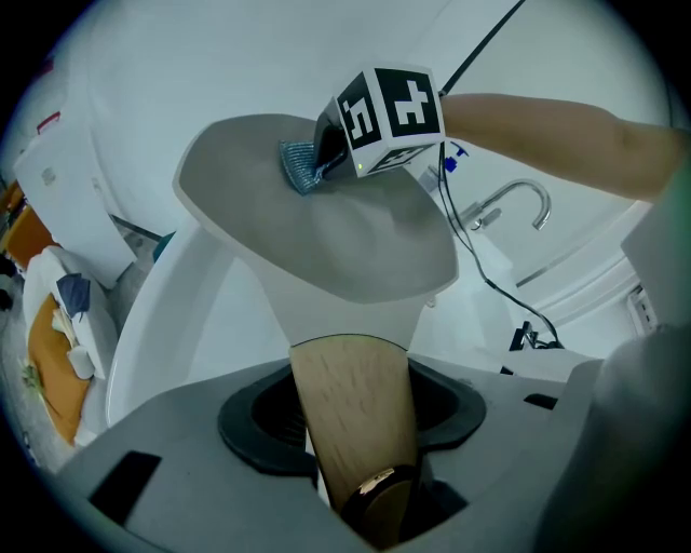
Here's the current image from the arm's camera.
The camera's distance to the surface at (342, 173) comes out to 20.7 centimetres.
The scrubber seen at (300, 167) appears at a camera distance of 21.7 centimetres.
The distance separating the scrubber seen at (300, 167) and the surface at (320, 142) is roughly 5.0 centimetres.
